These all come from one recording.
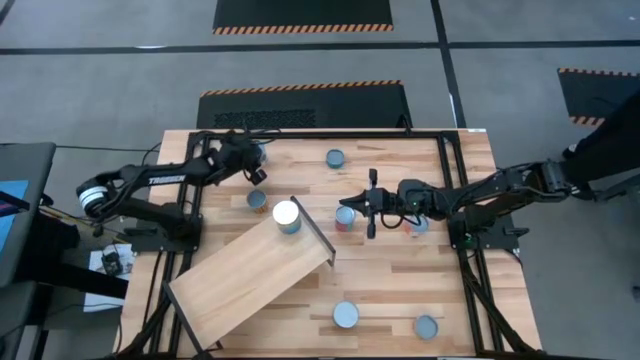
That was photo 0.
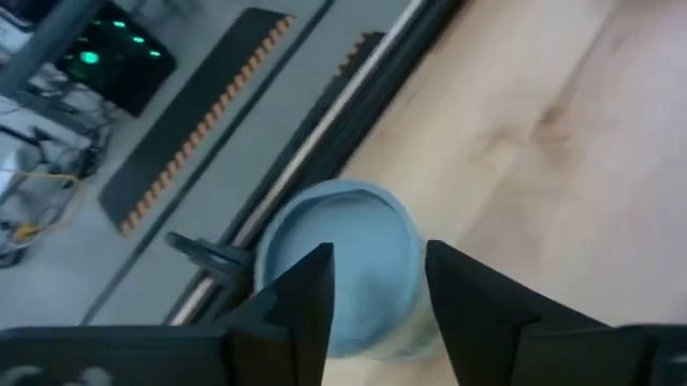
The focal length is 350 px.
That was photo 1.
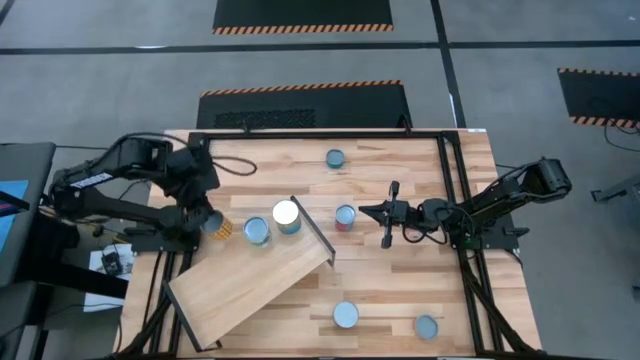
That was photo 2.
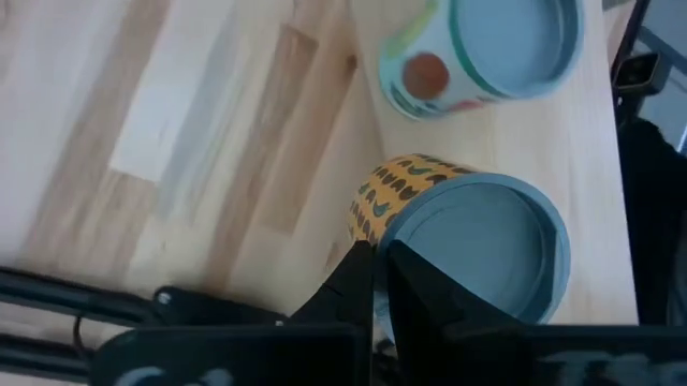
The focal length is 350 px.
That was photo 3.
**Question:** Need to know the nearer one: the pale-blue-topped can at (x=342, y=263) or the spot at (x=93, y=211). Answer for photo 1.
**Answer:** pale-blue-topped can at (x=342, y=263)

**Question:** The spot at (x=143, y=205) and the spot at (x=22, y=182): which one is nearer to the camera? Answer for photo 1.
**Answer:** spot at (x=143, y=205)

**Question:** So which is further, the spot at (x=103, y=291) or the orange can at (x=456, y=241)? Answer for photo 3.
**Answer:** spot at (x=103, y=291)

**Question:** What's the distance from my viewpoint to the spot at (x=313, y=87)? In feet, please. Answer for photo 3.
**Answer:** 1.2

